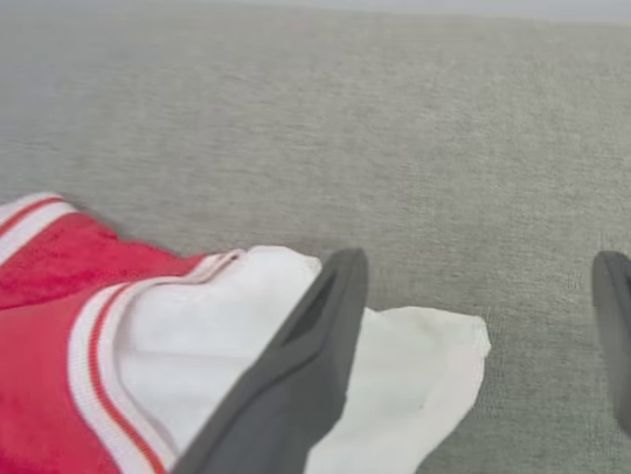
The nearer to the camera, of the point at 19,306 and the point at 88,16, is the point at 19,306.
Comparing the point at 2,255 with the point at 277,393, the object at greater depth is the point at 2,255.
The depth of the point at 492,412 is 20.3 centimetres.
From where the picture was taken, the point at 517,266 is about 22.2 centimetres away.
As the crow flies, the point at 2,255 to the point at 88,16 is 15.1 centimetres.
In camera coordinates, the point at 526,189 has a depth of 23.8 centimetres.
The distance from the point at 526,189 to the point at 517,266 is 3.7 centimetres.
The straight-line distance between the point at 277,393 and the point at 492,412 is 14.3 centimetres.
